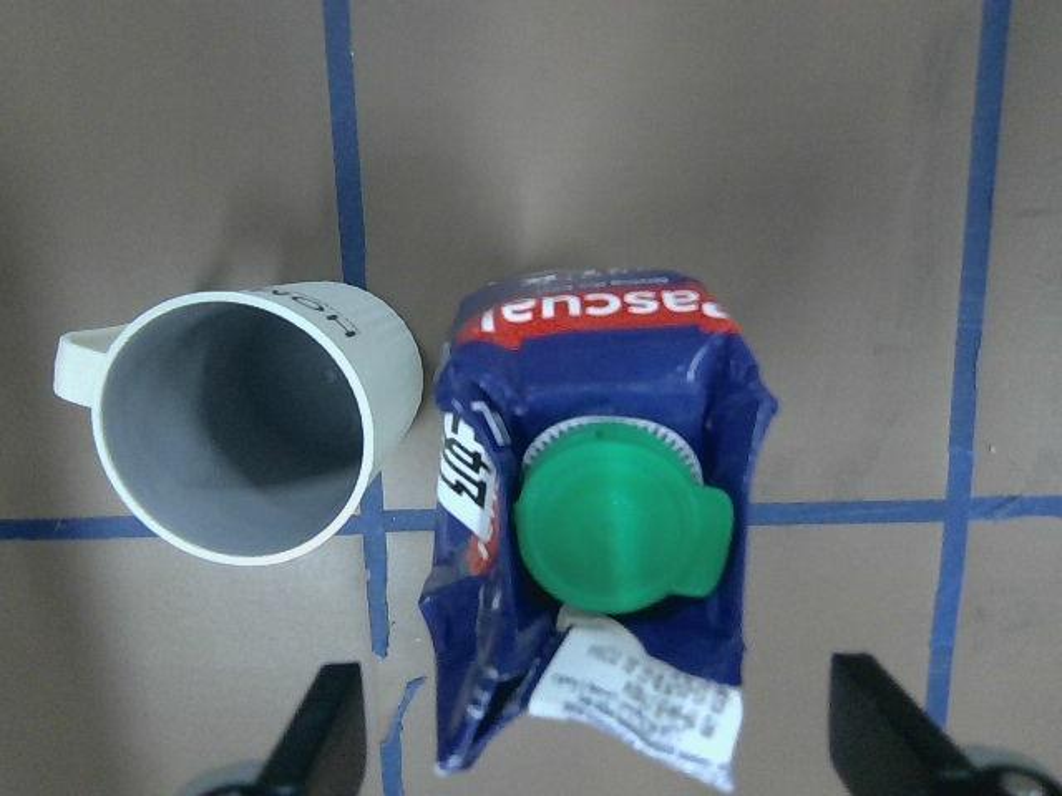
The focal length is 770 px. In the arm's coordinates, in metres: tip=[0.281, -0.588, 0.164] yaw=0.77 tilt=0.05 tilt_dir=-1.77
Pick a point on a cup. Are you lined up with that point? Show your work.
Cup: pixel (253, 410)
Spot straight below the gripper: (580, 480)
Offset right in the image: about -0.133 m
Offset up in the image: about 0.034 m
Image right, in the arm's axes = (cos(yaw), sin(yaw)) = (cos(0.77), sin(0.77)) = (0.718, 0.696)
Image up, in the arm's axes = (-sin(yaw), cos(yaw)) = (-0.696, 0.718)
Move = offset right * image right + offset up * image up = -0.133 * (0.718, 0.696) + 0.034 * (-0.696, 0.718) = (-0.119, -0.068) m
Goal = tip + move = (0.281, -0.588) + (-0.119, -0.068) = (0.162, -0.656) m
Distance to move = sqrt((-0.119)^2 + (-0.068)^2) = 0.137 m
Lined up (within 0.02 m)? 0.137 >= 0.02, so no
